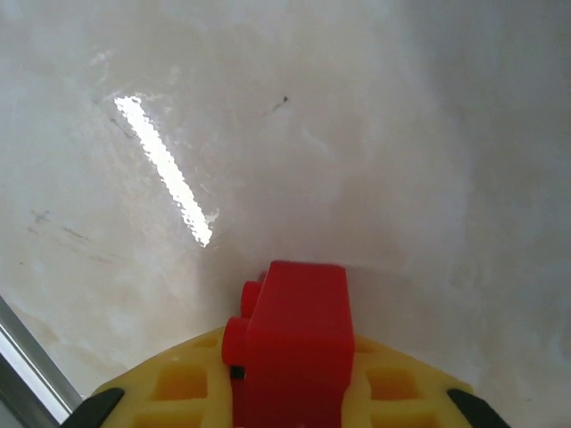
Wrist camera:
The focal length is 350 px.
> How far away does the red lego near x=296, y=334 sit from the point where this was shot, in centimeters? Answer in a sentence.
I'd say 6.1 centimeters.
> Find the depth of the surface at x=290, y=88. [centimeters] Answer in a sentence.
The camera is 7.8 centimeters from the surface at x=290, y=88.
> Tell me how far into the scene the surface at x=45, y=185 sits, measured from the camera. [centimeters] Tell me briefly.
8.9 centimeters, roughly.
